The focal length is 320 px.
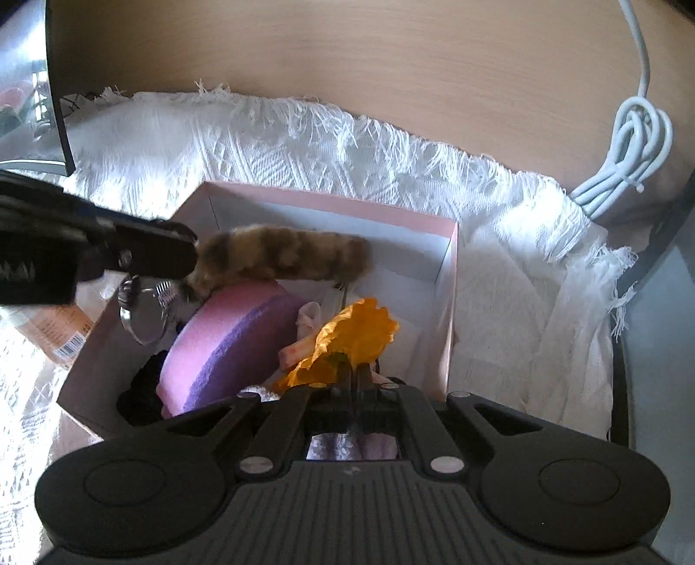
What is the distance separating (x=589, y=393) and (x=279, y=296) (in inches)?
8.54

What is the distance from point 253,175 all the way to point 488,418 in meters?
0.26

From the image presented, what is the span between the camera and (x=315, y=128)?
0.27m

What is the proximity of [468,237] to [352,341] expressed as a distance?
190 mm

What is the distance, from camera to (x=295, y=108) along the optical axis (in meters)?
0.27

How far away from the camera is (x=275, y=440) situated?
65 millimetres

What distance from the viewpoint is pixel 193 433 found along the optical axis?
67mm

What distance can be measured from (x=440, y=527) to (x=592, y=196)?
27.6 centimetres

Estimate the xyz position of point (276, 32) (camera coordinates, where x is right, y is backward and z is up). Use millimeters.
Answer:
(-72, -218, 236)

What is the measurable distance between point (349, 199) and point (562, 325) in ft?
0.62

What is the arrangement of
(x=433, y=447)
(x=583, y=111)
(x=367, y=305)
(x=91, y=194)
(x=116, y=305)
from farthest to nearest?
(x=91, y=194) > (x=583, y=111) > (x=116, y=305) > (x=367, y=305) > (x=433, y=447)

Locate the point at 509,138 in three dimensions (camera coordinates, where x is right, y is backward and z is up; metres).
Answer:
(0.132, -0.235, 0.133)

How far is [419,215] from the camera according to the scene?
0.689ft

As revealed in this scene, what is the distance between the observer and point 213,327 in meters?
0.15

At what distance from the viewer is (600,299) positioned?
21.2 centimetres

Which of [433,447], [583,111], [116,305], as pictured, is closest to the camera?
[433,447]

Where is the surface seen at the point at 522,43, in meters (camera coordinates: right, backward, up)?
(0.126, -0.168, 0.189)

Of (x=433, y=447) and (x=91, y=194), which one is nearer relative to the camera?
(x=433, y=447)

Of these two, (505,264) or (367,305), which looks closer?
(367,305)

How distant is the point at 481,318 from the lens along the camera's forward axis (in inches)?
9.11

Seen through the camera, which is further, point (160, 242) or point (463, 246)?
point (463, 246)

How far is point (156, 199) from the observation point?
27.3 centimetres

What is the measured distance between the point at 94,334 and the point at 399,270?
21.9cm
